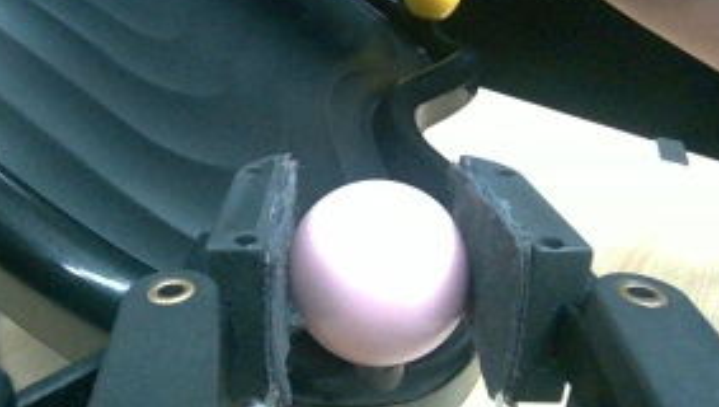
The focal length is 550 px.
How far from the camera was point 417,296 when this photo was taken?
82 mm

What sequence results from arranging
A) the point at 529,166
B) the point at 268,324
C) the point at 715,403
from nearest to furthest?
the point at 715,403, the point at 268,324, the point at 529,166

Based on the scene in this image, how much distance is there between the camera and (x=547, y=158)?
44.5 cm

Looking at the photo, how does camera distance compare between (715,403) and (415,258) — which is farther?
(415,258)

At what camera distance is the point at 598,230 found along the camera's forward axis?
0.365 metres

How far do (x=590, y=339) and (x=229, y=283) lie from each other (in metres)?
0.046

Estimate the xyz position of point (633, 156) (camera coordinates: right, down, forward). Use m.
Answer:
(0.223, -0.039, 0.464)

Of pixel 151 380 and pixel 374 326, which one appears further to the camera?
pixel 374 326

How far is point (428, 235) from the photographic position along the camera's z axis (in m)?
0.088

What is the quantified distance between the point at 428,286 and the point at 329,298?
0.015 meters

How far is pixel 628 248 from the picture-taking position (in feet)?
1.154

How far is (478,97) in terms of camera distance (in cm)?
54.1

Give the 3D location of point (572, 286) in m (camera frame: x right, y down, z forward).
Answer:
(0.027, 0.011, 0.073)

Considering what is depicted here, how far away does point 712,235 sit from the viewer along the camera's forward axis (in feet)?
1.229

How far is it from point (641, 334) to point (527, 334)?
0.048 feet

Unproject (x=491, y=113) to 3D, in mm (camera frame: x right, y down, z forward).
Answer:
(120, -83, 514)

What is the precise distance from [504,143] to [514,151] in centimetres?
1.3

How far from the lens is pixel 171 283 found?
0.071 meters

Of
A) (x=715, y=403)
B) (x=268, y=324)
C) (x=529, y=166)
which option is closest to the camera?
(x=715, y=403)

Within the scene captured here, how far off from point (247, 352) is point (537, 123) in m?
0.471

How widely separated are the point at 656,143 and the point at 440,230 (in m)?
0.473

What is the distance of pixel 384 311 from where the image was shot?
8.0 cm
